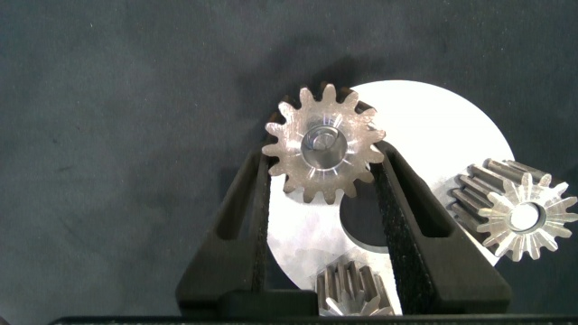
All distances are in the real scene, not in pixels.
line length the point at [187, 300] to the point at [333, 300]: 0.11 metres
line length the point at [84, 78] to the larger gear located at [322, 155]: 0.14 metres
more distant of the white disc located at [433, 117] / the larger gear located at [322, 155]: the white disc
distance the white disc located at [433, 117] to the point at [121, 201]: 0.18 metres
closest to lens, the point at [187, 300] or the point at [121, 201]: the point at [187, 300]
